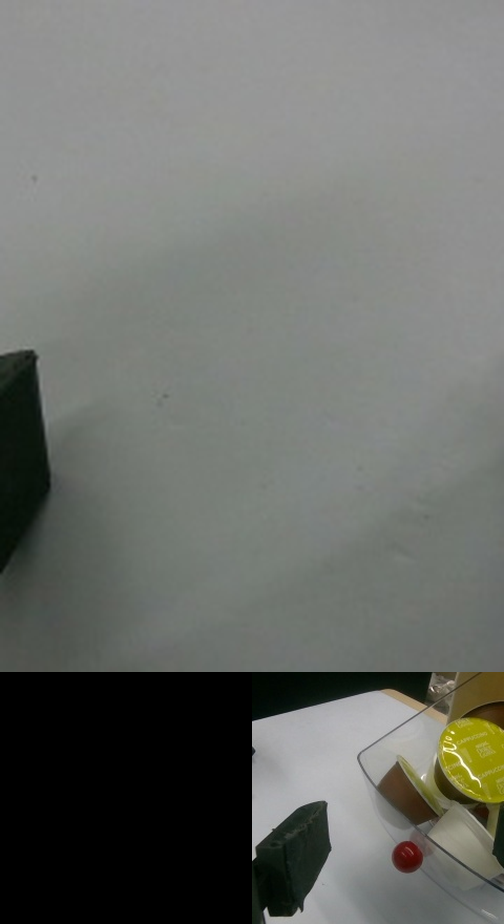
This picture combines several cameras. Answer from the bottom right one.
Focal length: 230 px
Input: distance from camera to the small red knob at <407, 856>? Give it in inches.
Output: Approximately 4.5 inches.
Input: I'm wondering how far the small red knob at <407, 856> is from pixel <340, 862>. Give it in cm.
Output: Approximately 14.4 centimetres.
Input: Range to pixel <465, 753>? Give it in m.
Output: Approximately 0.115 metres.
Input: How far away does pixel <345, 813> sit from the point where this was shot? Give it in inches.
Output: Approximately 11.4 inches.
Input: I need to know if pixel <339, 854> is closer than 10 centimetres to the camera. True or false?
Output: False.
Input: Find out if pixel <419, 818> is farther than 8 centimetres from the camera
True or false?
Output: True.
